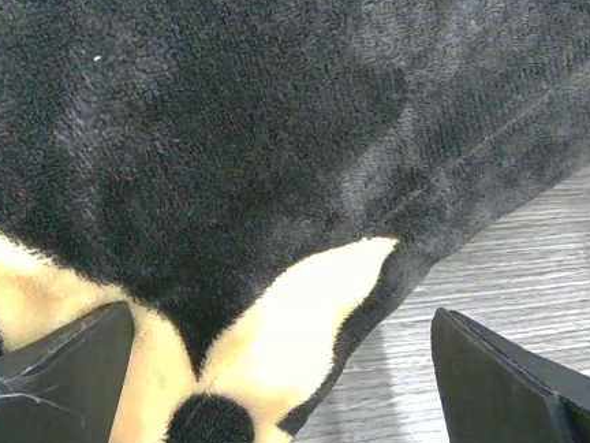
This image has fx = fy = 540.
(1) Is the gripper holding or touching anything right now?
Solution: The left finger appears to be against the fuzzy fabric, but nothing is clearly gripped between the two fingers.
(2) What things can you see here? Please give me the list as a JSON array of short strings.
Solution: ["fuzzy black and pale yellow-orange fabric", "grey wood-grain surface", "two dark gripper fingers"]
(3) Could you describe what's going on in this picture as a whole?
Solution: A soft, fuzzy piece of fabric, mostly black with pale yellow-orange patches, covers much of the view. It lies on a grey surface with a wood-like grain. Two dark gripper fingers reach in from the lower corners.
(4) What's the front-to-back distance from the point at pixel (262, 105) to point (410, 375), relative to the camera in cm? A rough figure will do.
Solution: 6
